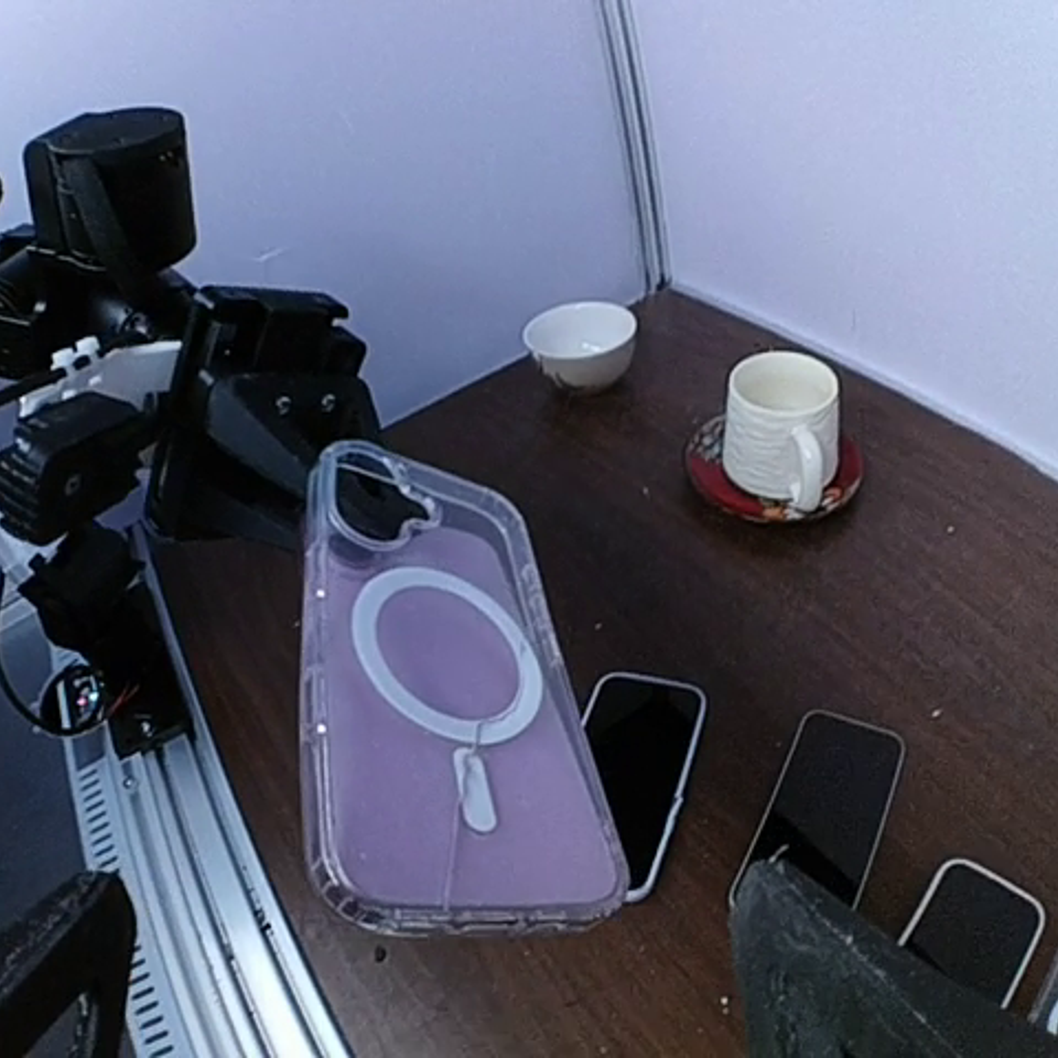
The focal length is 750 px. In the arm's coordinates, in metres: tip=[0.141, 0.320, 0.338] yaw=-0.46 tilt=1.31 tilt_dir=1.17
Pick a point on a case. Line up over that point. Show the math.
Case: pixel (457, 816)
Going straight down, the gripper lands: below the picture
Gap right in the picture ≈ -0.006 m
Gap up in the picture ≈ 0.044 m
Picture right, in the arm's axes = (cos(yaw), sin(yaw)) = (cos(-0.46), sin(-0.46)) = (0.896, -0.444)
Picture up, in the arm's axes = (-sin(yaw), cos(yaw)) = (0.444, 0.896)
Move = gap right × picture right + gap up × picture up = -0.006 × (0.896, -0.444) + 0.044 × (0.444, 0.896) = (0.014, 0.042) m
Goal = tip + move = (0.141, 0.320) + (0.014, 0.042) = (0.155, 0.362) m
Length of the move = √(0.014² + 0.042²) = 0.044 m
Lined up before the move (within 0.02 m)? 0.044 ≥ 0.02, so no
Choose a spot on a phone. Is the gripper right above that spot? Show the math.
Phone: pixel (823, 821)
Going straight down, the gripper lands: below the picture
Gap right in the picture ≈ 0.154 m
Gap up in the picture ≈ 0.140 m
Picture right, in the arm's axes = (cos(yaw), sin(yaw)) = (cos(-0.46), sin(-0.46)) = (0.896, -0.444)
Picture up, in the arm's axes = (-sin(yaw), cos(yaw)) = (0.444, 0.896)
Move = gap right × picture right + gap up × picture up = 0.154 × (0.896, -0.444) + 0.140 × (0.444, 0.896) = (0.200, 0.057) m
Goal = tip + move = (0.141, 0.320) + (0.200, 0.057) = (0.341, 0.377) m
Length of the move = √(0.200² + 0.057²) = 0.208 m
Lined up (within 0.02 m)? 0.208 ≥ 0.02, so no
